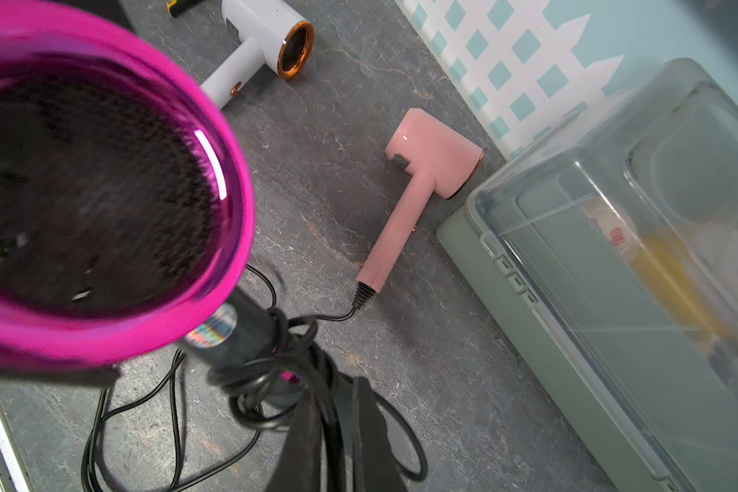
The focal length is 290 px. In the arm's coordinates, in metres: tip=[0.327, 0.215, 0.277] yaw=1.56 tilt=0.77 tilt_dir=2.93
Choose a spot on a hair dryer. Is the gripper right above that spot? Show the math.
Hair dryer: at (275, 34)
Spot straight below the gripper: (331, 409)
Offset right in the picture ≈ -0.040 m
Offset up in the picture ≈ 0.368 m
Picture right, in the arm's axes = (cos(yaw), sin(yaw)) = (cos(1.56), sin(1.56)) = (0.011, 1.000)
Picture up, in the arm's axes = (-sin(yaw), cos(yaw)) = (-1.000, 0.011)
Move = offset right * picture right + offset up * picture up = -0.040 * (0.011, 1.000) + 0.368 * (-1.000, 0.011) = (-0.368, -0.036) m
Goal = tip + move = (0.327, 0.215) + (-0.368, -0.036) = (-0.041, 0.179) m
Length of the move = sqrt((-0.368)^2 + (-0.036)^2) = 0.370 m
Lined up (within 0.02 m)? 0.370 >= 0.02, so no
